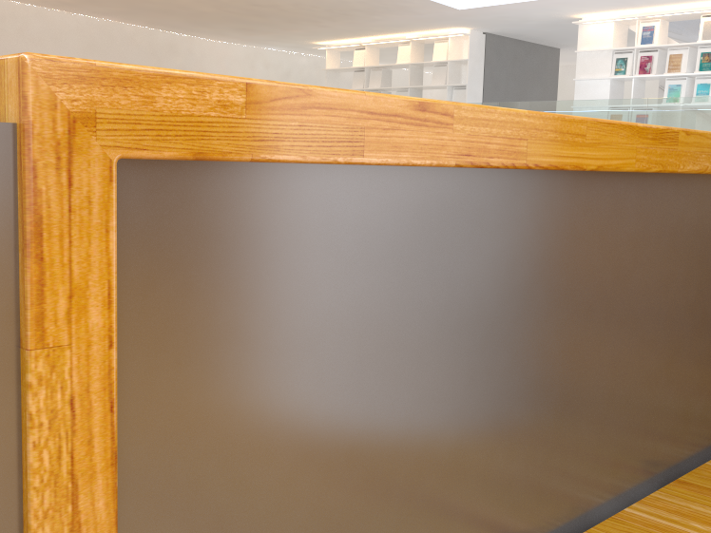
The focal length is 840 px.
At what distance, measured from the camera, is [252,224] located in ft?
1.71

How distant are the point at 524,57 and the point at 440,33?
4.40ft

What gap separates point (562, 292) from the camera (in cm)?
79

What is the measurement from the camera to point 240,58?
13.7 metres

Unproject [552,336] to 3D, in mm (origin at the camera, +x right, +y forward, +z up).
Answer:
(184, 784, -66)

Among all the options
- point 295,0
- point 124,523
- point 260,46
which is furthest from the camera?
point 260,46

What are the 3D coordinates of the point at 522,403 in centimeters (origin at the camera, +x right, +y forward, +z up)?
(15, 76, -12)

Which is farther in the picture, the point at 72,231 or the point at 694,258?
the point at 694,258

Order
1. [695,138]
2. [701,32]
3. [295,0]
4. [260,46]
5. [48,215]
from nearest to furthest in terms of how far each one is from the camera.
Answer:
[48,215] → [695,138] → [701,32] → [295,0] → [260,46]

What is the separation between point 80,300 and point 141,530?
0.15 metres

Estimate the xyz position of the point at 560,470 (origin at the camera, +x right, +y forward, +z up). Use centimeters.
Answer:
(20, 82, -20)

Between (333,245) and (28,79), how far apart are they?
0.76ft

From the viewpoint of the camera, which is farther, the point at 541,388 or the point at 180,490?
the point at 541,388

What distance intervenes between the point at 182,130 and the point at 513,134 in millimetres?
317

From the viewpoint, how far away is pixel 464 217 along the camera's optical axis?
2.20 feet

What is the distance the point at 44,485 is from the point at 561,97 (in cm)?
1536

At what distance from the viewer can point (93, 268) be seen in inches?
17.3

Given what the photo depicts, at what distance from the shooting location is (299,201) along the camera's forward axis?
55 cm

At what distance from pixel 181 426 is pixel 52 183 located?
6.5 inches

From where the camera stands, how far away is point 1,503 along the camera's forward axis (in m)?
0.43

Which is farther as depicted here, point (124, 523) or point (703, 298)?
point (703, 298)

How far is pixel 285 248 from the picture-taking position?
21.3 inches

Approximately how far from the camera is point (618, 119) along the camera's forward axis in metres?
3.55
